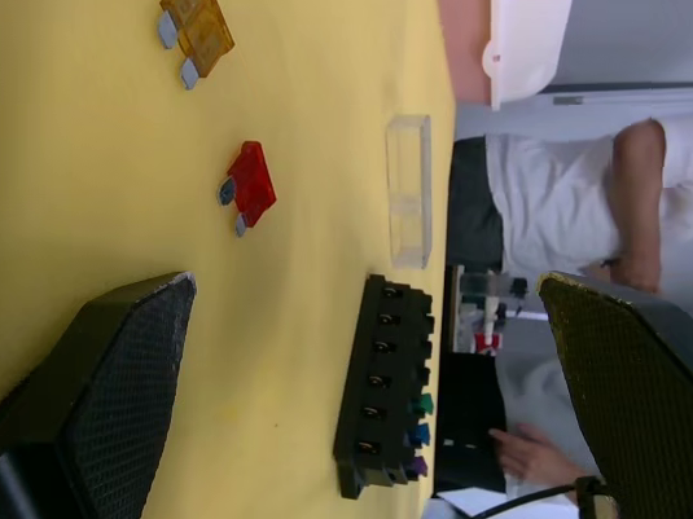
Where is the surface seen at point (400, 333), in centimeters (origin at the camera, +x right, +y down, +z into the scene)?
(2.4, 3.3, 23.5)

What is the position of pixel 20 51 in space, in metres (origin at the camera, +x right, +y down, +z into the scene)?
(-0.042, -0.027, 0.062)

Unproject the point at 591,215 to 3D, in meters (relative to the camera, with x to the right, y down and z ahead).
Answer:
(0.435, -0.079, 0.922)

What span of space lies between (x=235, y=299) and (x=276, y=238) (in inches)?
1.06

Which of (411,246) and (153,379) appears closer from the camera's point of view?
(153,379)

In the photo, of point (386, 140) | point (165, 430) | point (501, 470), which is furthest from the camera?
point (501, 470)

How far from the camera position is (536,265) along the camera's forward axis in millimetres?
961

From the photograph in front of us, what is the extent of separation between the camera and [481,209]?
92.8 centimetres

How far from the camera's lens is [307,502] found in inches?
6.96

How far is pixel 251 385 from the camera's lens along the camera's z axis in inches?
5.05

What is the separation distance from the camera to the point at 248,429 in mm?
127

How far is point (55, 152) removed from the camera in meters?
0.07

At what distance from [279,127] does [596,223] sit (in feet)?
2.99

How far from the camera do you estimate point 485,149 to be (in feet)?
3.08

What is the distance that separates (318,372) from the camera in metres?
0.18

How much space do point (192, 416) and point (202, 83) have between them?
6.9 cm

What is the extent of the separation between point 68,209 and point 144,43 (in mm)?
34

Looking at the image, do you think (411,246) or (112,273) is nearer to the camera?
(112,273)

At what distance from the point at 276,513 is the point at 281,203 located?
90 millimetres

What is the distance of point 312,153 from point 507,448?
0.87m

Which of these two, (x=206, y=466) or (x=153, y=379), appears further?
(x=206, y=466)

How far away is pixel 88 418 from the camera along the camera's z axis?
57 millimetres

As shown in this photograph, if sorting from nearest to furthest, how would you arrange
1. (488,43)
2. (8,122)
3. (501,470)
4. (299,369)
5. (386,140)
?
(8,122) < (299,369) < (386,140) < (488,43) < (501,470)
